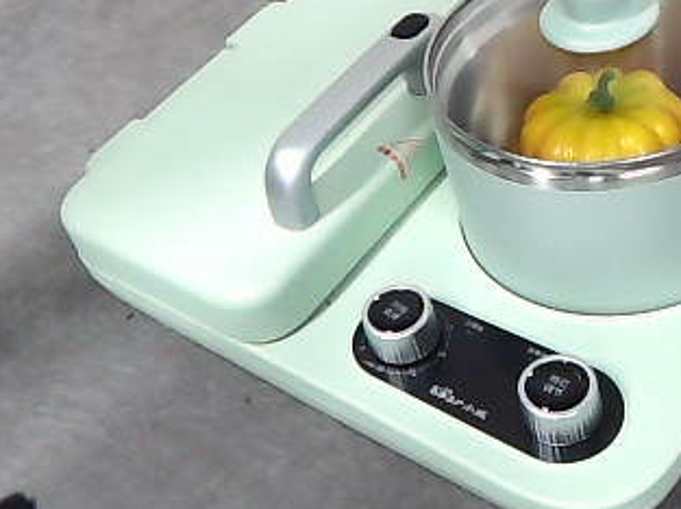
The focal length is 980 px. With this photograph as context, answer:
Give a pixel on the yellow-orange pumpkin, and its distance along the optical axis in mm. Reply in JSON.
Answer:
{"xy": [603, 116], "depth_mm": 449}

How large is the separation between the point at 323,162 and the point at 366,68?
0.05m

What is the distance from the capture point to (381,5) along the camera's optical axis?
59.2 cm

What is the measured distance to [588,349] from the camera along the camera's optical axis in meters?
0.43

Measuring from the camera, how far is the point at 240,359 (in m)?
0.50

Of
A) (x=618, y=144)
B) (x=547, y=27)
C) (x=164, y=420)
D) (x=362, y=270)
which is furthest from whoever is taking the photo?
(x=164, y=420)

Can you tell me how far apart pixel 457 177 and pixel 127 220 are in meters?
0.18

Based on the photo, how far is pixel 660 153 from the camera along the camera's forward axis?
0.37 m

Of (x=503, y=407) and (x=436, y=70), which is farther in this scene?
(x=436, y=70)

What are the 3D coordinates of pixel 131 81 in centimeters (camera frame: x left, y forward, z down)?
(16.0, 77.1, -13.3)

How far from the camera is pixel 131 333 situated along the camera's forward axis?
0.59 metres

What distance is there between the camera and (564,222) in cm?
39.9

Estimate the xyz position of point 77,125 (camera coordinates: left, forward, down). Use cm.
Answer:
(19.6, 75.0, -9.6)

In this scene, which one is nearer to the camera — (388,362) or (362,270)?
(388,362)

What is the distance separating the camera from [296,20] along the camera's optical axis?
606 mm

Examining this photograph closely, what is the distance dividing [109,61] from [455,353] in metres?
0.47

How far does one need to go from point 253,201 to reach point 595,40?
0.626 feet

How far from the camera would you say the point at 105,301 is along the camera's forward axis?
2.001ft
